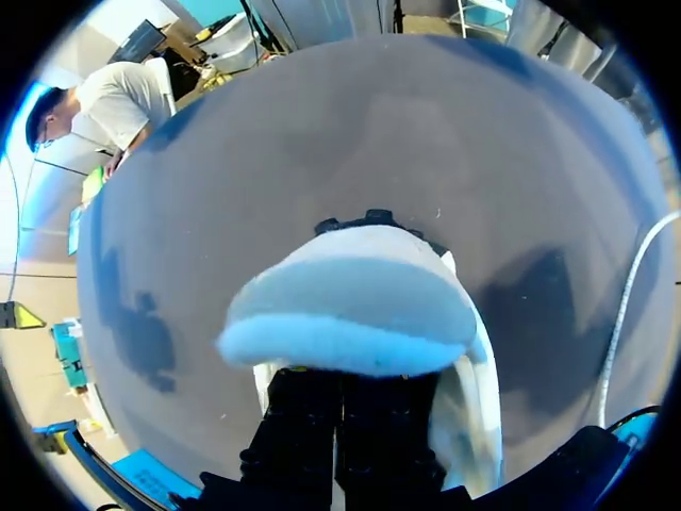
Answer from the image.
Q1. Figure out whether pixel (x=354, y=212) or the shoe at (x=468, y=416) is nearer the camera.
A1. the shoe at (x=468, y=416)

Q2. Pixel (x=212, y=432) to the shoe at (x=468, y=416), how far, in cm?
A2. 26.5 cm

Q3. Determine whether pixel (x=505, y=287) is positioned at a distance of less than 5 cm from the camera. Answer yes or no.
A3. no

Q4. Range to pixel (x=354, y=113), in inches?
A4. 6.3 in

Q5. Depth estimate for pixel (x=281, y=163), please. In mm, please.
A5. 169 mm

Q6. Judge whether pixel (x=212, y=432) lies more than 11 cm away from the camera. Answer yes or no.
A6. yes

